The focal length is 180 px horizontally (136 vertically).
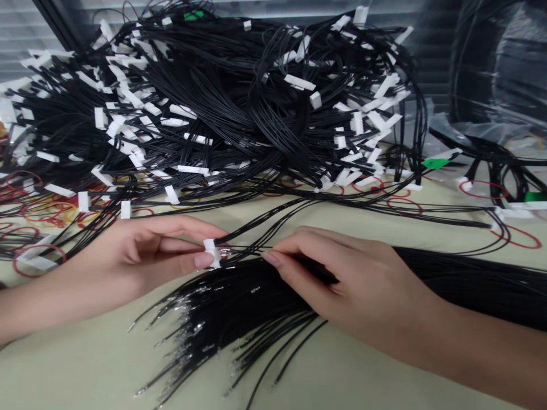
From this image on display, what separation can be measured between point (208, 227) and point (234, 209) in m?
0.077

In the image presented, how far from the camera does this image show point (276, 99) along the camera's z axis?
8.79 inches

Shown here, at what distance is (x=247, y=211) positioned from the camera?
205mm

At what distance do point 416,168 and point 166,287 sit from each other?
33.1 centimetres

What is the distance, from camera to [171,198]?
0.178 meters

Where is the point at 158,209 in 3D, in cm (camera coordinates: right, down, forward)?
(-13.4, 0.7, 18.9)

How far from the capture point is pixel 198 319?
11.3 centimetres

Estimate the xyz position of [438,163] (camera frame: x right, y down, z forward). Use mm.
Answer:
(188, -64, 249)

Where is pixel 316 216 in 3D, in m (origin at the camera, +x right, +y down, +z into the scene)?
(0.046, 0.017, 0.211)

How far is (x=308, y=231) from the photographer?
4.95 inches

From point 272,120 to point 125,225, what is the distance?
7.09 inches

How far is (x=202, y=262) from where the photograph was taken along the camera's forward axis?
0.408 feet

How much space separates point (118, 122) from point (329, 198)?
24.9cm

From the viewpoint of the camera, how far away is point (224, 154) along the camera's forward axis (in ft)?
0.664

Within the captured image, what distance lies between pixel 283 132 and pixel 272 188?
80 mm

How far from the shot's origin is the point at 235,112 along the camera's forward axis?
0.197 meters

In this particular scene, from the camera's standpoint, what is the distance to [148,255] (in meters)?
0.131
